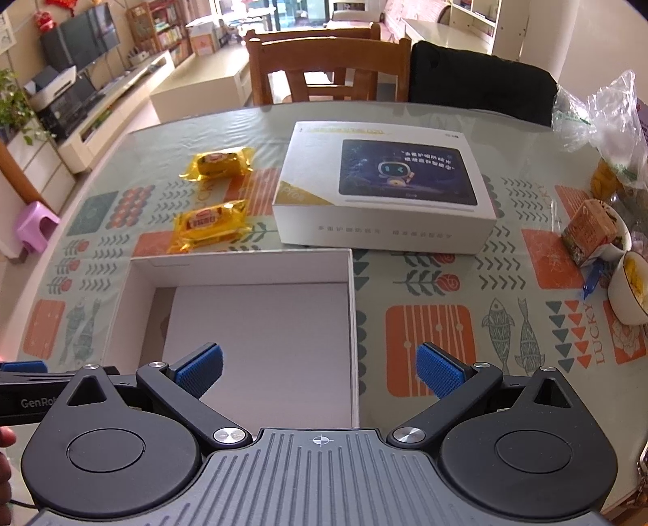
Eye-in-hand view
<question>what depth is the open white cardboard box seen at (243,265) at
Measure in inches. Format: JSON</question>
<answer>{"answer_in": 12}</answer>
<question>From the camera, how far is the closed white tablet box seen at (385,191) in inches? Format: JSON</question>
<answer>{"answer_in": 12}</answer>
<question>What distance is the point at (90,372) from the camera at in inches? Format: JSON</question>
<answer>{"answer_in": 3}</answer>
